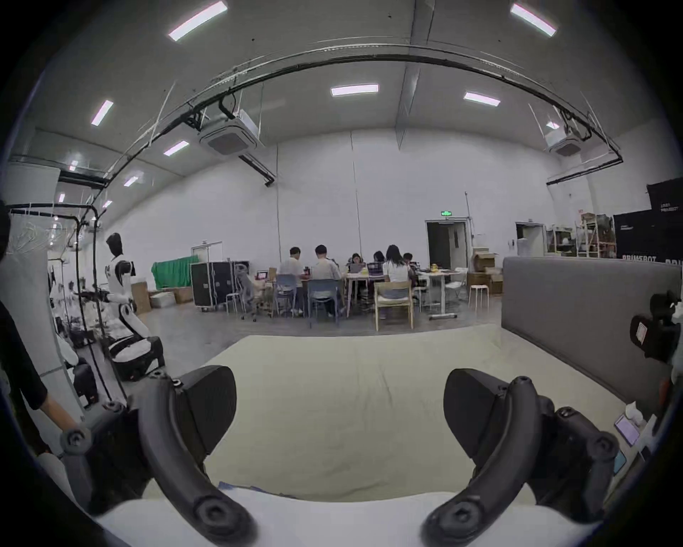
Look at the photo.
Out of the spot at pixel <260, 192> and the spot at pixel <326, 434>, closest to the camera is the spot at pixel <326, 434>.
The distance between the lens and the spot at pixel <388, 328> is 9.7 feet.
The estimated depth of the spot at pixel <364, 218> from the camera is 19.6 feet.
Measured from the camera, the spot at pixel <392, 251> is 9.9 feet away.
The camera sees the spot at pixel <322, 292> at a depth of 10.5 feet.
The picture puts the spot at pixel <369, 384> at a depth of 2.6 feet.
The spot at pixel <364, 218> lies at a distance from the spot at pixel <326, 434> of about 19.4 feet.
